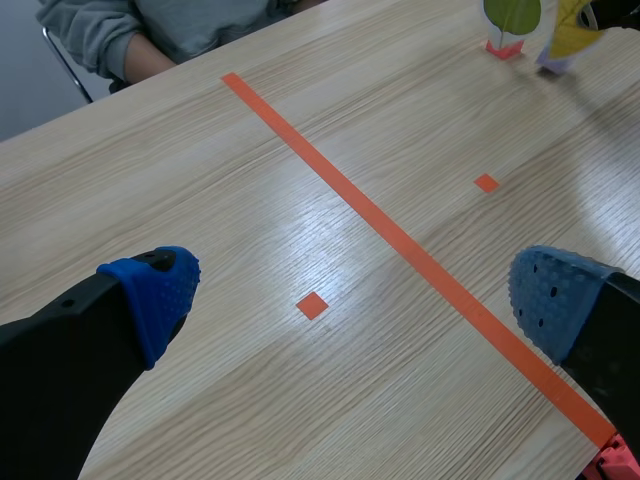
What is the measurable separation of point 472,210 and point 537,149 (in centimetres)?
11.0

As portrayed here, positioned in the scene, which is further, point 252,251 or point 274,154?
point 274,154

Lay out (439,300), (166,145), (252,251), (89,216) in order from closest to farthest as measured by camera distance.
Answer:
1. (439,300)
2. (252,251)
3. (89,216)
4. (166,145)

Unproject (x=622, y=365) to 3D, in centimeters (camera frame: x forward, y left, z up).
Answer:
(7.8, -6.0, -2.4)

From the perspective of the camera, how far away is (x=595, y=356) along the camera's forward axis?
0.271 feet

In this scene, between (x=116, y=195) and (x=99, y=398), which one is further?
(x=116, y=195)

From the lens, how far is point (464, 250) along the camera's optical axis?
0.349m

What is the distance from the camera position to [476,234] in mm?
357

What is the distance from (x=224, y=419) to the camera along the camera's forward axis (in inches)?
11.35

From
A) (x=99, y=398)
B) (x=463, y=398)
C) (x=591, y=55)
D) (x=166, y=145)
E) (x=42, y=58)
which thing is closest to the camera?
(x=99, y=398)

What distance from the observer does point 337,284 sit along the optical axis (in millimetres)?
339

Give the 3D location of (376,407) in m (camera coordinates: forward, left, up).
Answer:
(0.288, -0.039, -0.118)

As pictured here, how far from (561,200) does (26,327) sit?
1.365 feet

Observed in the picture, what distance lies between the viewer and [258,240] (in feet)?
1.199

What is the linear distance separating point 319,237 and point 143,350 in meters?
0.278

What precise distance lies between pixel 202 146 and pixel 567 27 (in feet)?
1.336

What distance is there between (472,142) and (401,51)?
171 millimetres

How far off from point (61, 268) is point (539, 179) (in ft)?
1.522

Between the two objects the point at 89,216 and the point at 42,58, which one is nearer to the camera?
the point at 89,216

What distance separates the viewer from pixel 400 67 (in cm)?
48.0

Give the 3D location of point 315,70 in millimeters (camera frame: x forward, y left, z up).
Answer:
(485, 10, 220)

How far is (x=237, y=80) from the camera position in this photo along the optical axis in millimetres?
483

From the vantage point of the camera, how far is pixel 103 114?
46.5 cm
